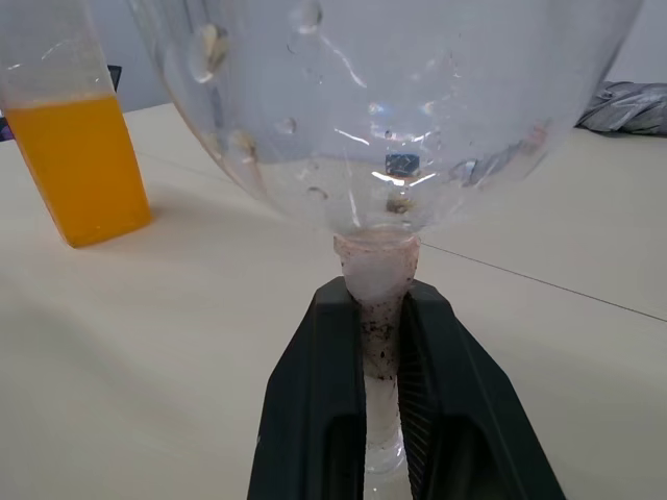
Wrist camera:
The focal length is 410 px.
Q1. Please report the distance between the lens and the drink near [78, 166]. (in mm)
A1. 246 millimeters

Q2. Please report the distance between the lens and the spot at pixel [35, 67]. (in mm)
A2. 217 millimeters

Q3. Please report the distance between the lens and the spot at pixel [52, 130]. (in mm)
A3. 232 millimeters

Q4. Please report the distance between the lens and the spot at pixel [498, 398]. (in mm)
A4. 62 millimeters

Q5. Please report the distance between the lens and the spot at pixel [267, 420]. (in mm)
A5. 60 millimeters

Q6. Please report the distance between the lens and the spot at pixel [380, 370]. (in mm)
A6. 84 millimeters

